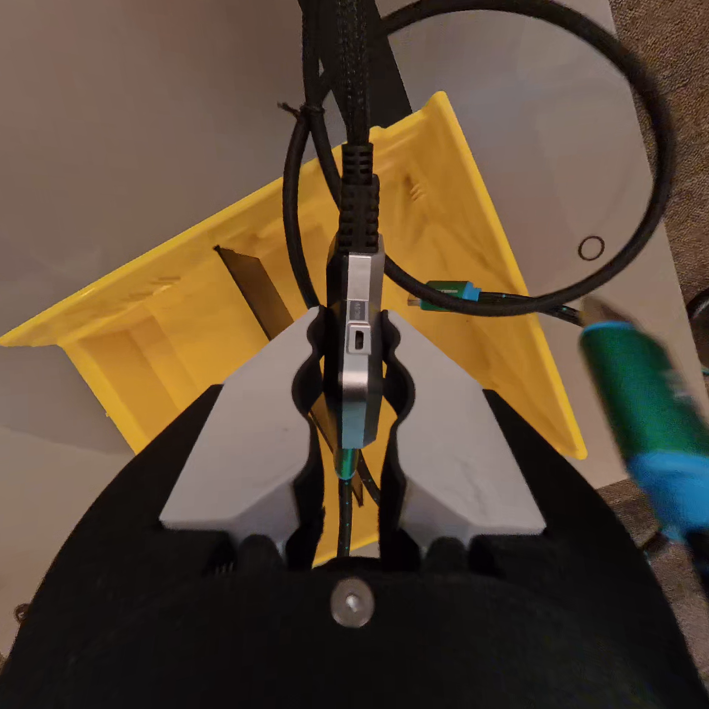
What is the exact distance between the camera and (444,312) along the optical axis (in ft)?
0.97

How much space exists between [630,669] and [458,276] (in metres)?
0.25

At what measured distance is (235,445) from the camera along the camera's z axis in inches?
3.06

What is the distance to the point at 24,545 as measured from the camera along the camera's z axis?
1.215 ft

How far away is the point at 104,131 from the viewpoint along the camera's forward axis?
0.27 metres

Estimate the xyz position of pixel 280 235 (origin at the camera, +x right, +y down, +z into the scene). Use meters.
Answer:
(-0.054, -0.088, 0.267)

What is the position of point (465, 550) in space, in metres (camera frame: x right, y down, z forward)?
(0.019, 0.032, 0.061)

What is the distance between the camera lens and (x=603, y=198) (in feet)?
0.89

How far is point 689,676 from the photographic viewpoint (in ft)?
0.16

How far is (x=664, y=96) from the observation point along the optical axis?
0.84 meters

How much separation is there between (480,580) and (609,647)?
0.058 feet

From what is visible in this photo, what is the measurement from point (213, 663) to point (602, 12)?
0.38 metres

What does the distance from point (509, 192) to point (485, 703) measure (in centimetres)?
30.0

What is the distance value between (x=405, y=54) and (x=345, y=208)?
20.5 cm

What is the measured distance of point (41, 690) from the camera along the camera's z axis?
4.5 cm

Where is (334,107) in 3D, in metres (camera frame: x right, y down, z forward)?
(-0.015, -0.182, 0.265)

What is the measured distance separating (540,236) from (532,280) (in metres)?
0.03

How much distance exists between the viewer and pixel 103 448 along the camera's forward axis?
0.34m
